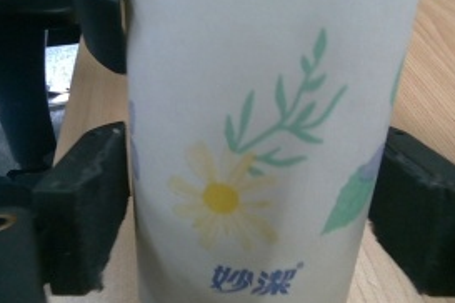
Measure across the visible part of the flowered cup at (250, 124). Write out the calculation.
Physical size ≈ 5.0 cm
Edges: (132, 124), (387, 124)
Size in pixels = 387 - 132 = 255 px
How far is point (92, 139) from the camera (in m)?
0.090
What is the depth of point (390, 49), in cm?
6.3
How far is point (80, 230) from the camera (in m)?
0.068
